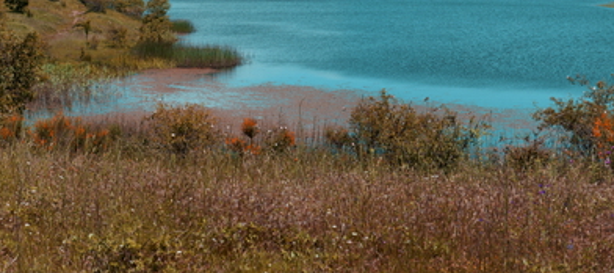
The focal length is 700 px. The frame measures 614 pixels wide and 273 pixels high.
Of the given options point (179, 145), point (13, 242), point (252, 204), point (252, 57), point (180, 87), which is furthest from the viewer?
point (252, 57)

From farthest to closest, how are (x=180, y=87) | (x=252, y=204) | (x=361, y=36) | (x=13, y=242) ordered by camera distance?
(x=361, y=36) > (x=180, y=87) > (x=252, y=204) > (x=13, y=242)

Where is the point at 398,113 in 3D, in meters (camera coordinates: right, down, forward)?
(2.22, -0.59, 18.06)

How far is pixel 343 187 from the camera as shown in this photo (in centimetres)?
842

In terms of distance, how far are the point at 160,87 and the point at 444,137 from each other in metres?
19.8

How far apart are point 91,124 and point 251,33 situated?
4201 centimetres

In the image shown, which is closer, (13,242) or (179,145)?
(13,242)

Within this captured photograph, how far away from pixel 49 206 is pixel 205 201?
168 centimetres

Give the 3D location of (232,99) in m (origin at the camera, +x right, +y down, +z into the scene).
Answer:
(-3.24, -1.58, 30.00)

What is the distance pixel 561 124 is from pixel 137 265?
1612 centimetres

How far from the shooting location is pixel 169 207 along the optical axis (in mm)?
7403

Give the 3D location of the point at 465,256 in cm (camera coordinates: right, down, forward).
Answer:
(139, 106, 672)

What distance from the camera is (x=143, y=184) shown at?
8121mm

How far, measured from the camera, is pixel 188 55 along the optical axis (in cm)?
4221

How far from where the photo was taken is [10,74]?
20.7m

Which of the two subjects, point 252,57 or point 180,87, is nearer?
point 180,87

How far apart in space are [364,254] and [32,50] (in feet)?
55.7

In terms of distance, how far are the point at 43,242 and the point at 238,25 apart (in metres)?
65.6

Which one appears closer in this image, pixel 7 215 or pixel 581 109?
pixel 7 215

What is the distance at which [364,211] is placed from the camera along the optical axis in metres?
7.62

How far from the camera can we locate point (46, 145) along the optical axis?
1460 cm

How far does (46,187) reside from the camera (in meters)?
7.70

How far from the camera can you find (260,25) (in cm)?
7139
